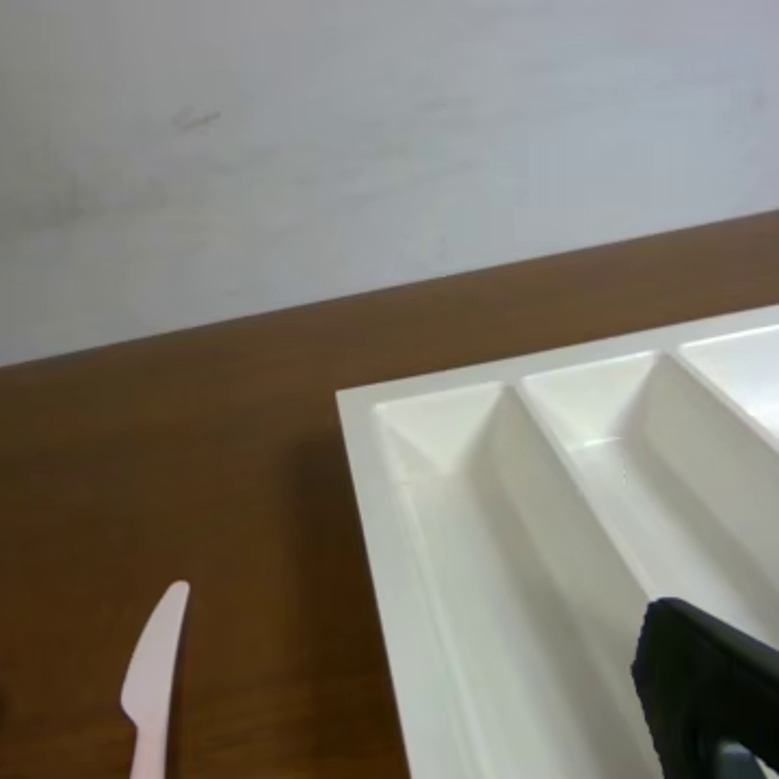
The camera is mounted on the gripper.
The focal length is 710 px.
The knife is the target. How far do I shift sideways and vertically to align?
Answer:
69 mm left, then 176 mm down
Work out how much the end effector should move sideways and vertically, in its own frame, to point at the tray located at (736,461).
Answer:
192 mm right, then 94 mm down
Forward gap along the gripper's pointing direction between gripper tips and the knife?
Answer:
140 mm
